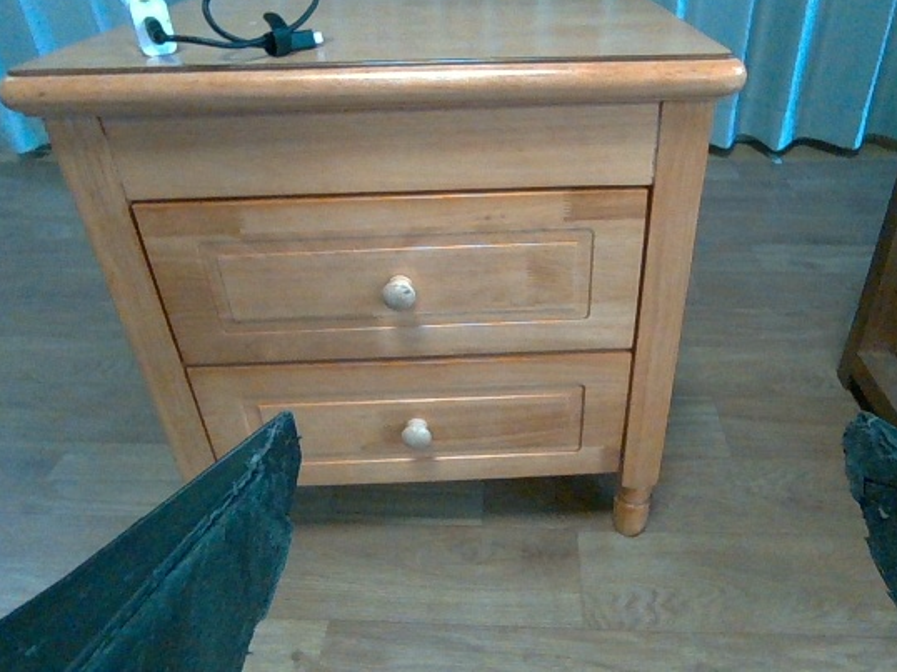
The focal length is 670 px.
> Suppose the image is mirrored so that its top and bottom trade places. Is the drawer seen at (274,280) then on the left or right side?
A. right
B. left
B.
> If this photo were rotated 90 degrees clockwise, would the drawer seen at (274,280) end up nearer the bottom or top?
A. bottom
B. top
B.
